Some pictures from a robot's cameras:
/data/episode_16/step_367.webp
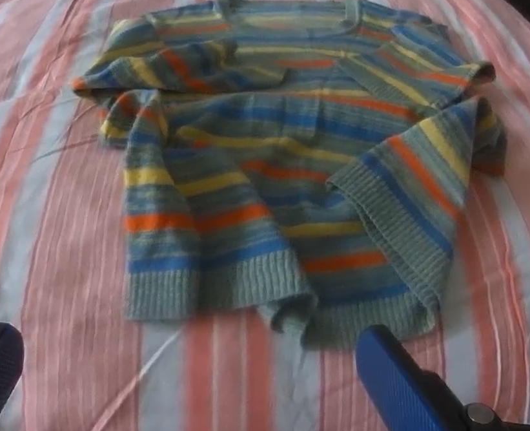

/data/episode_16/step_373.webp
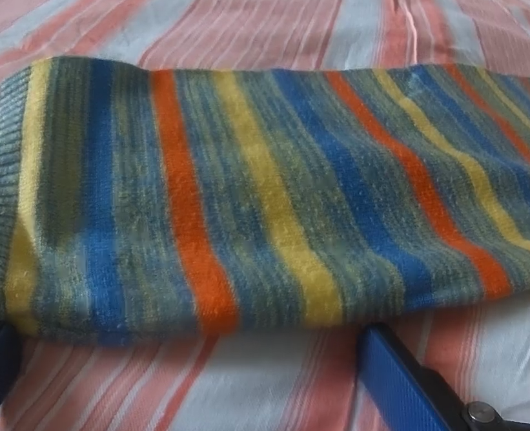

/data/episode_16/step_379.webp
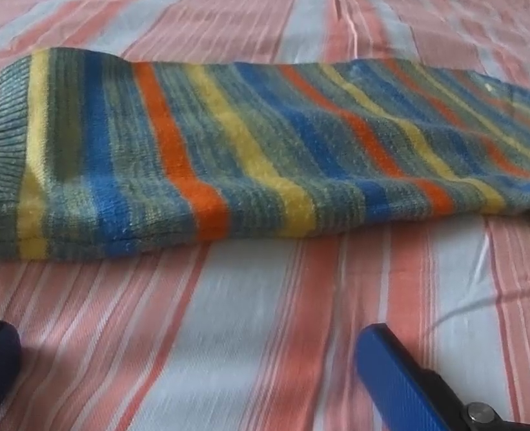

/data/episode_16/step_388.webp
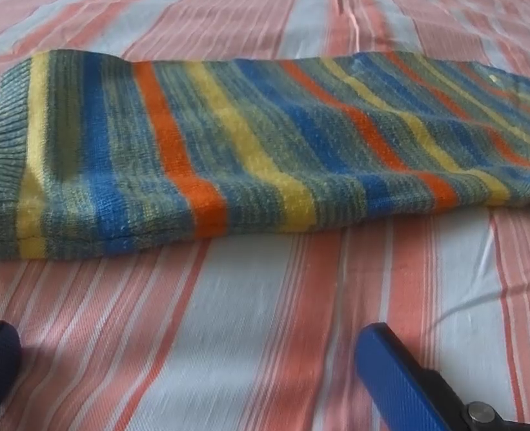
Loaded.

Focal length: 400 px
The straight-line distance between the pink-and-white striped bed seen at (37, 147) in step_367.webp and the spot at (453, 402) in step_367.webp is 35.6cm.
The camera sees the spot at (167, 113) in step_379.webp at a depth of 15.7cm.
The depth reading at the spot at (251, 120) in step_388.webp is 15.5cm.
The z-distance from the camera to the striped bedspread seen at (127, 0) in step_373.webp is 21.7cm.
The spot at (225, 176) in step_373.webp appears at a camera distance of 12.4cm.
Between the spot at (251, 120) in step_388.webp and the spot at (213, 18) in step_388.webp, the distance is 13.6cm.
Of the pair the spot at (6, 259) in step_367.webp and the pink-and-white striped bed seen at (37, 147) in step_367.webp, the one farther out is the pink-and-white striped bed seen at (37, 147) in step_367.webp.
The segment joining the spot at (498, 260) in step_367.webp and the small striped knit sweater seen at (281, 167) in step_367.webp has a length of 18.3cm.
